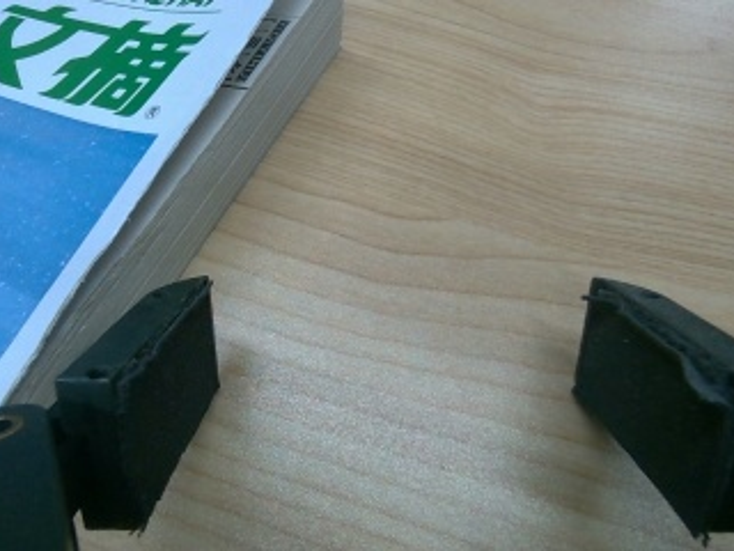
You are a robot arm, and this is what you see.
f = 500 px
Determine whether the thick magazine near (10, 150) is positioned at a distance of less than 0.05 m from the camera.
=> no
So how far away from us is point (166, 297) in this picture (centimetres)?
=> about 8.0 cm
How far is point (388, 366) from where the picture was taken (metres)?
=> about 0.104 m
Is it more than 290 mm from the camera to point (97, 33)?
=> no
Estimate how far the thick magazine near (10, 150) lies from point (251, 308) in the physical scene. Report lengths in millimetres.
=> about 62 mm
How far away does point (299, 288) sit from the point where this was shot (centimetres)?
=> about 11.2 cm
